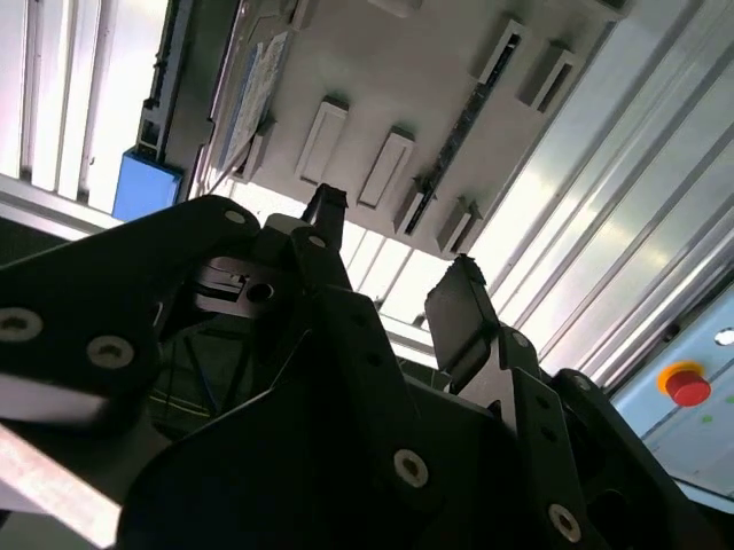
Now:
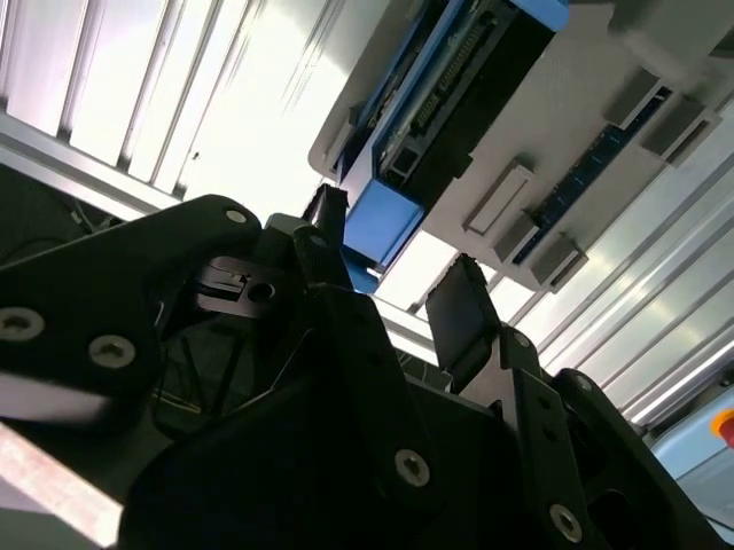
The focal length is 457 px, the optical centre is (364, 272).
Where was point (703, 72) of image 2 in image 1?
[565, 15]
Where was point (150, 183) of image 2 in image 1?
[57, 193]
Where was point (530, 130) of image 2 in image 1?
[400, 96]
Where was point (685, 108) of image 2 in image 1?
[552, 54]
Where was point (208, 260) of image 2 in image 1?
on the gripper
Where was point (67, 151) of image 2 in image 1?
out of view
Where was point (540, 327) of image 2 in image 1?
hidden
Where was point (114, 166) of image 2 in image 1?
[20, 180]
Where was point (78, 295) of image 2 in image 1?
on the gripper
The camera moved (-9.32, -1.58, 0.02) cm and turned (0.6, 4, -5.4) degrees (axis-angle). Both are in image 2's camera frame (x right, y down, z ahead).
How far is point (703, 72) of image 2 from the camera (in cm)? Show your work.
In image 1: (565, 15)
Lens distortion: small
Without the rotation = (565, 15) rotated by (-0.6, -4, 5.4) degrees = (549, 46)
Parallax in x = 549 - 703 = -154 px
Pixels from centre = 549 - 364 = 185 px
Depth = (focal length * move right - pixels from centre * move ahead) / parallax = (457 * (-9.32) - 185 * 0.02) / (-154) = (-4259.24 - 3.7) / (-154) = -4262.94 / (-154) = 27.7 cm
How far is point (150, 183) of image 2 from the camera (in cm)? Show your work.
In image 1: (57, 193)
Lens distortion: small
Without the rotation = (57, 193) rotated by (-0.6, -4, 5.4) degrees = (18, 163)
Parallax in x = 18 - 150 = -132 px
Pixels from centre = 18 - 364 = -346 px
Depth = (focal length * move right - pixels from centre * move ahead) / parallax = (457 * (-9.32) - (-346) * 0.02) / (-132) = (-4259.24 - (-6.92)) / (-132) = -4252.32 / (-132) = 32.2 cm
